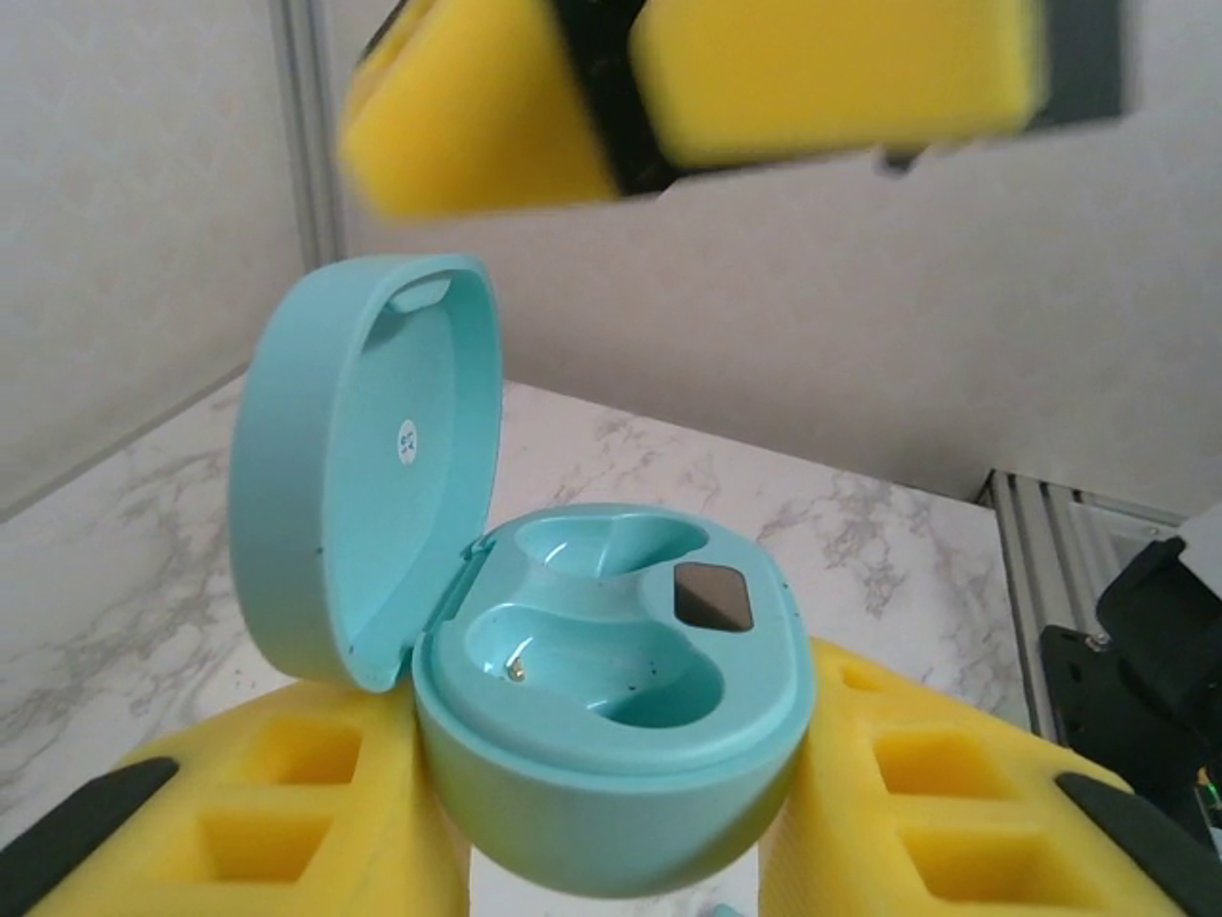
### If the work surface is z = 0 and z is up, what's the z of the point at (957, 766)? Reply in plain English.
Measured up from the work surface, the point at (957, 766) is at 32.3 cm.

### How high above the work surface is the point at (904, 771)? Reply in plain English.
Measured up from the work surface, the point at (904, 771) is at 32.1 cm.

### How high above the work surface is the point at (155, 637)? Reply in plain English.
Relative to the work surface, the height of the point at (155, 637) is 0.0 cm.

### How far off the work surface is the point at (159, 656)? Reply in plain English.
Relative to the work surface, the height of the point at (159, 656) is 0.0 cm.

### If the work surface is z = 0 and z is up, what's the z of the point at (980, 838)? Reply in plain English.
The point at (980, 838) is 33.0 cm above the work surface.

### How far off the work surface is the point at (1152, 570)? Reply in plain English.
Relative to the work surface, the height of the point at (1152, 570) is 13.7 cm.

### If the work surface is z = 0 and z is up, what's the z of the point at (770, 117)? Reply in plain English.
The point at (770, 117) is 36.8 cm above the work surface.

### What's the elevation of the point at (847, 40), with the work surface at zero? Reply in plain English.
Measured up from the work surface, the point at (847, 40) is at 37.6 cm.

